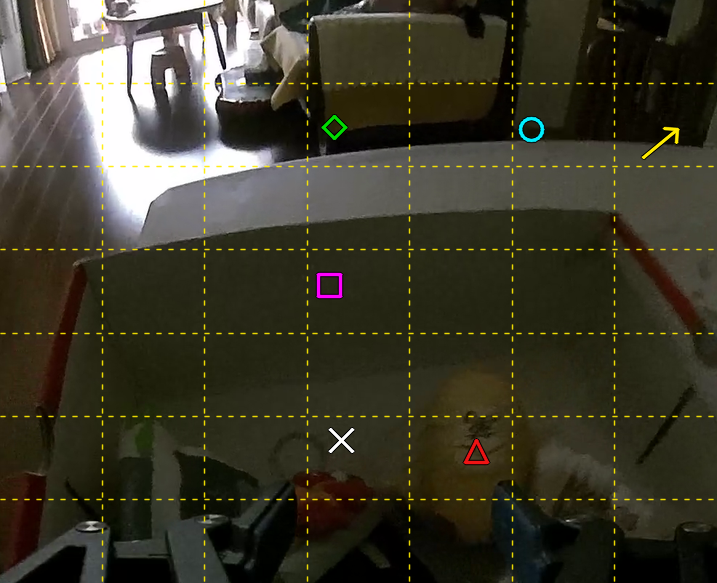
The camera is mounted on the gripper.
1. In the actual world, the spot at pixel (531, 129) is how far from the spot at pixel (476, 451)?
Approximately 2226 millimeters.
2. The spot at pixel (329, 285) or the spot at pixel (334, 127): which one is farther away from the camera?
The spot at pixel (334, 127).
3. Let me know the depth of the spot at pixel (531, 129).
Approximately 2175 millimeters.
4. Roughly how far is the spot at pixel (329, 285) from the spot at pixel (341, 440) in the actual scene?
Approximately 83 millimeters.
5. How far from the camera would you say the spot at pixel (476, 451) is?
Approximately 198 millimeters.
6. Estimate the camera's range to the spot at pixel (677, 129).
Approximately 1261 millimeters.
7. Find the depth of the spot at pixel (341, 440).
Approximately 283 millimeters.
